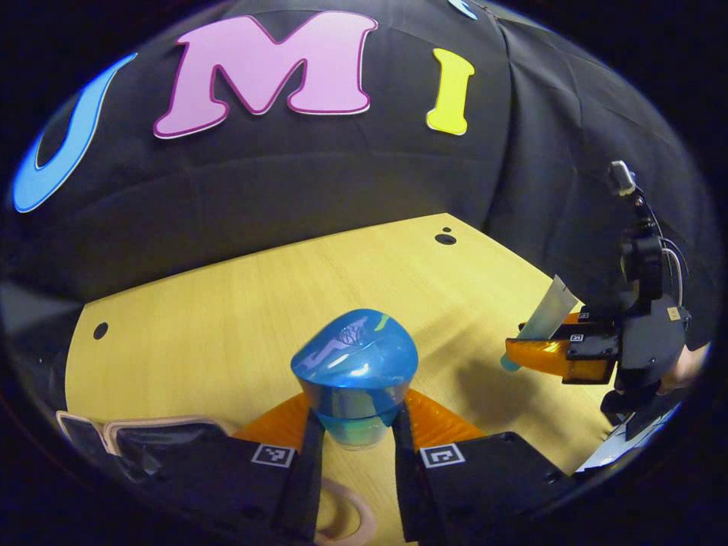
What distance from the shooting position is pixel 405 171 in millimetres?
524

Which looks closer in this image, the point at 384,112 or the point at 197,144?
the point at 197,144

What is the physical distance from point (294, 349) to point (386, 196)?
431mm

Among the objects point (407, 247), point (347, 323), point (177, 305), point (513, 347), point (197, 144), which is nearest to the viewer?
point (347, 323)

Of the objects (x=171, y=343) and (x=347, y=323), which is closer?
(x=347, y=323)

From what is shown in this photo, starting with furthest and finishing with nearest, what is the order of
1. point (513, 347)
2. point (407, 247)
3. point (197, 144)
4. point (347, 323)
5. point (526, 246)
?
point (526, 246) > point (407, 247) > point (197, 144) > point (513, 347) > point (347, 323)

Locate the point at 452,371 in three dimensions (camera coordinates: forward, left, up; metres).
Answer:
(0.298, -0.122, -0.153)

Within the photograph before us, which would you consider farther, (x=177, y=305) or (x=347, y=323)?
(x=177, y=305)

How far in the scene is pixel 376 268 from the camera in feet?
1.597

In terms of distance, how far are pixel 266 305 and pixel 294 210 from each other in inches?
8.67

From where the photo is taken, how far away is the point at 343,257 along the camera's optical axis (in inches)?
19.99

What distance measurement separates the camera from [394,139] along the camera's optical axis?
445mm

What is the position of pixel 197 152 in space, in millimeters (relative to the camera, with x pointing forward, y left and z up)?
(273, 262, 217)

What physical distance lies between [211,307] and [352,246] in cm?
32.6

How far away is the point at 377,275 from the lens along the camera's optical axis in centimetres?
46.6

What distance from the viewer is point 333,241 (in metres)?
0.556

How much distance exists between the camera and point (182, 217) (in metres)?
0.340

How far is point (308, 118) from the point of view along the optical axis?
32.9 centimetres

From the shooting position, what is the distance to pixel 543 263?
28.14 inches

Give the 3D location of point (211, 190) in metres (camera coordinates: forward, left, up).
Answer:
(0.340, 0.260, 0.162)

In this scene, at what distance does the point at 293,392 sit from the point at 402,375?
0.798 ft

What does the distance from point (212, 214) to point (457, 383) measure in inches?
19.84

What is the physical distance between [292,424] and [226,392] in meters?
0.240
